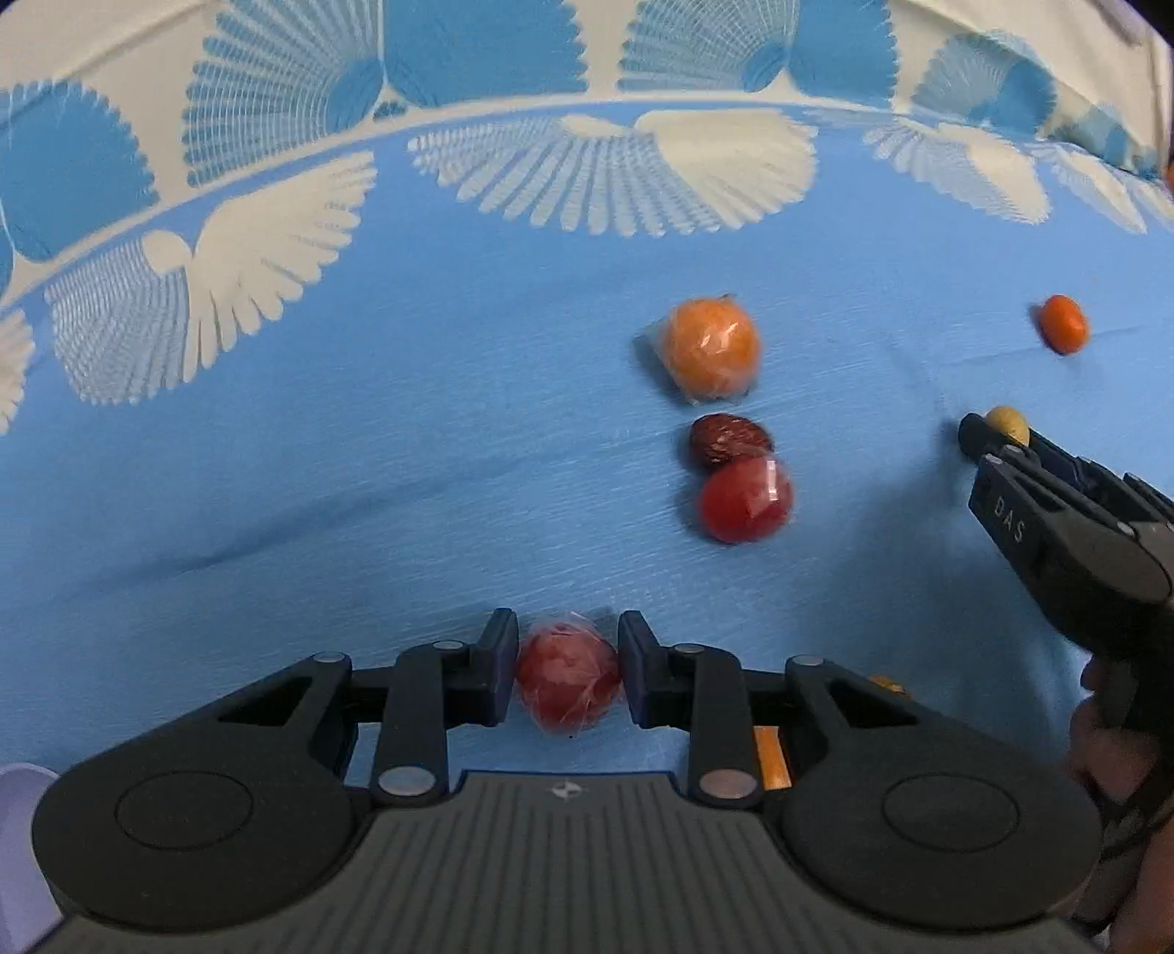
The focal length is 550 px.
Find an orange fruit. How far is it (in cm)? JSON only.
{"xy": [711, 346], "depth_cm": 18.7}
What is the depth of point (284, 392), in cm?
22.1
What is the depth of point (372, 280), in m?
0.247
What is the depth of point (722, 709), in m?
0.079
